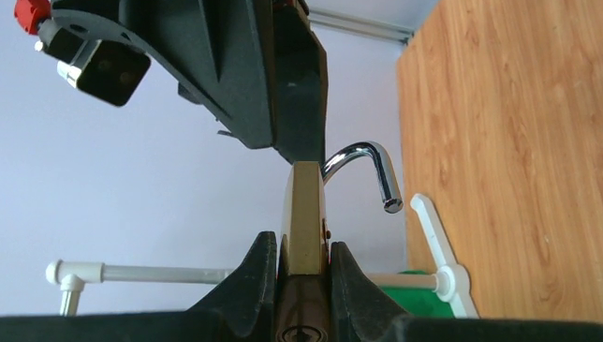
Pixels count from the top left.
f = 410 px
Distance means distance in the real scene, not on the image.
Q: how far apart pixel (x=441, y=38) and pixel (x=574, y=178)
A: 434 mm.
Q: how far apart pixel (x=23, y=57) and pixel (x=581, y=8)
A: 900 mm.
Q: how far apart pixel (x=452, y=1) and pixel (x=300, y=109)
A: 658 mm.
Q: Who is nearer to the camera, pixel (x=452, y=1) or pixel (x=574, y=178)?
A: Pixel (x=574, y=178).
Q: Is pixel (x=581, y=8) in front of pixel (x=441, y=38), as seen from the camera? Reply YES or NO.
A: YES.
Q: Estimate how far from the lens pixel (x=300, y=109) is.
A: 236 mm.
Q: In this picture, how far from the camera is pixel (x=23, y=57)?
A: 778 mm.
